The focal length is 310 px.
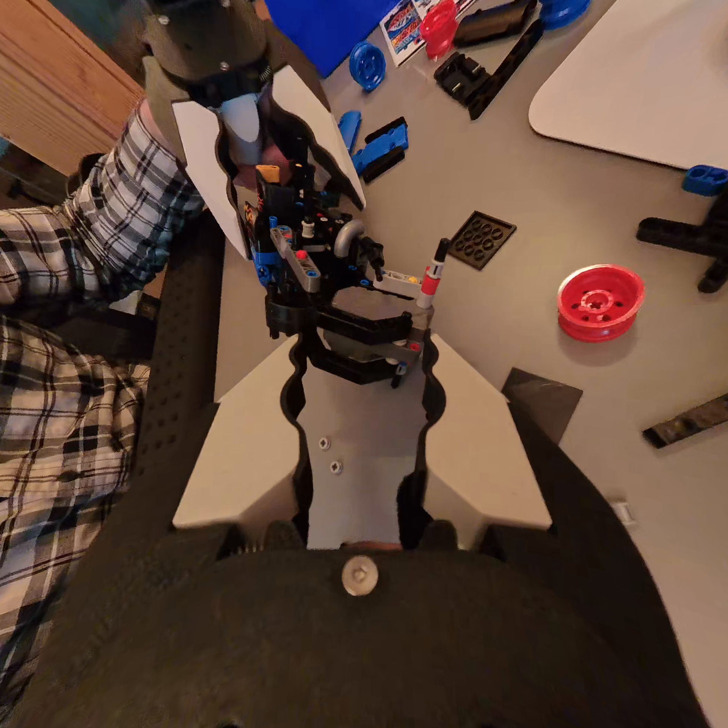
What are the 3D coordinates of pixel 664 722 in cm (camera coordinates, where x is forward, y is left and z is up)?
(3.7, -3.6, -4.3)

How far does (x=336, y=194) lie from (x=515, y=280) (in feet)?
0.38

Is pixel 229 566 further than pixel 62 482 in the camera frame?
No

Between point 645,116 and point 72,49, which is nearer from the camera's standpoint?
point 645,116

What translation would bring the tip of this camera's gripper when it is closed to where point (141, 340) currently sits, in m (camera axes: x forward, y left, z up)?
(0.501, 0.476, 0.036)

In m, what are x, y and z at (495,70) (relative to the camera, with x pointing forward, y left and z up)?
(0.220, -0.095, 0.212)

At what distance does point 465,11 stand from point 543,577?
413 millimetres

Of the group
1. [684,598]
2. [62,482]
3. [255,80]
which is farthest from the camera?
[62,482]

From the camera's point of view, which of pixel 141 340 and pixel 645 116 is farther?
pixel 141 340

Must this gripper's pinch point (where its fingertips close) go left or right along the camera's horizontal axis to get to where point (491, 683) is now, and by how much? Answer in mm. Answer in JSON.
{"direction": "right", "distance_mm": 16}

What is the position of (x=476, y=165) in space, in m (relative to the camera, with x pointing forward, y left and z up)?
(0.215, -0.079, 0.140)

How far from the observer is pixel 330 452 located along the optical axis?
21.0 cm

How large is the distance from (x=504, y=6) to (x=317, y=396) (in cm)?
32.5

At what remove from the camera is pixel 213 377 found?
1.015 feet

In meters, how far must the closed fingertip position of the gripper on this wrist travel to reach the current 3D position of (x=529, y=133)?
0.18

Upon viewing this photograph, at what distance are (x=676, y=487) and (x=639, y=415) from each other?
0.095 feet

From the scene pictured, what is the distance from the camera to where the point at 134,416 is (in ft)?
1.07

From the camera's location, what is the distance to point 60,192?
2.01m

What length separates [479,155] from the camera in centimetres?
21.6

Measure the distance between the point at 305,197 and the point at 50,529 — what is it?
32.7 cm

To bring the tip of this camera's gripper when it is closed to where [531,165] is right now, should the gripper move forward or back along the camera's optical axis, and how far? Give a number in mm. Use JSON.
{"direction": "forward", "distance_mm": 39}

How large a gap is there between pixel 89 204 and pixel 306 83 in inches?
12.19

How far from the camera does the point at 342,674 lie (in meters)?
0.04

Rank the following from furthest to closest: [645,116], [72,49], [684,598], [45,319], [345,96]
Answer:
1. [72,49]
2. [45,319]
3. [345,96]
4. [645,116]
5. [684,598]

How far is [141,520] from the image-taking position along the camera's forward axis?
2.38 inches

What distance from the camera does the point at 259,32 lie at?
19.9 cm

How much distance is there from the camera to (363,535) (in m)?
0.18
